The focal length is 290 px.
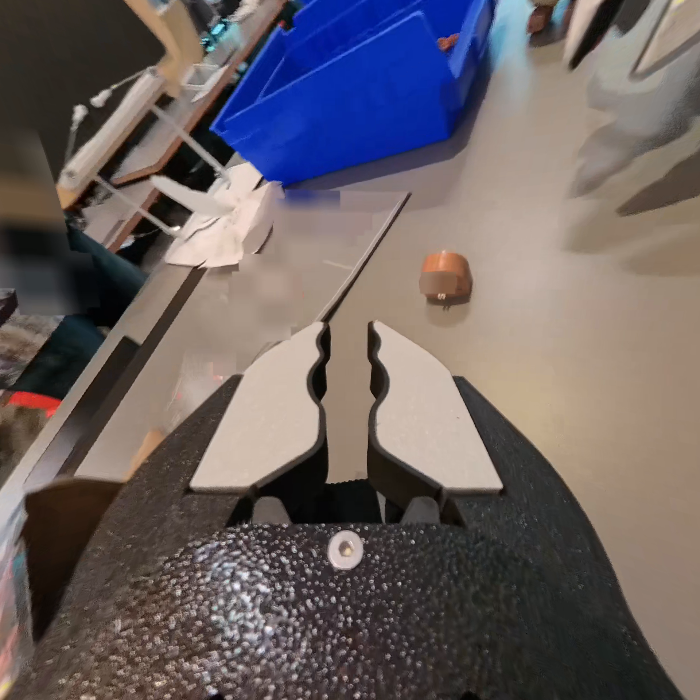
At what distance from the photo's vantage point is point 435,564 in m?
0.047

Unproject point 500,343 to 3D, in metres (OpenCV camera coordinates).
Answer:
(0.095, -0.004, 0.187)

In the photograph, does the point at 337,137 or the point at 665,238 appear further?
the point at 337,137

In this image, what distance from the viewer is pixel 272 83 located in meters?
0.424

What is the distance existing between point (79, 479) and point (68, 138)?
17.57 inches

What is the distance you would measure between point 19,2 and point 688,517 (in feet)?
2.497

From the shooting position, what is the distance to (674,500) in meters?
0.125

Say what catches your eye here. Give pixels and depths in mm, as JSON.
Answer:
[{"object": "grey table", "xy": [530, 378], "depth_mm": 170}]

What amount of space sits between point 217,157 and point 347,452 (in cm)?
229.0

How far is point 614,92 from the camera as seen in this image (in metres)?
0.223

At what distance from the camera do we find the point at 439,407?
0.082 m

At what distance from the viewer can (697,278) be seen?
0.498 ft

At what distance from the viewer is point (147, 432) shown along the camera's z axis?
0.331 metres

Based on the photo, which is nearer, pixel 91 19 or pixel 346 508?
pixel 346 508

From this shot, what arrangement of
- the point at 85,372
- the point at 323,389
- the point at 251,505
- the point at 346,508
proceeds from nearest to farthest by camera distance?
the point at 251,505
the point at 323,389
the point at 346,508
the point at 85,372

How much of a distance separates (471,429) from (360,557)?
43mm

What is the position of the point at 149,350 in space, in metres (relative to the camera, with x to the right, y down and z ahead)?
(-0.286, 0.001, 0.420)

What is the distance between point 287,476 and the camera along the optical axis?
0.066 m
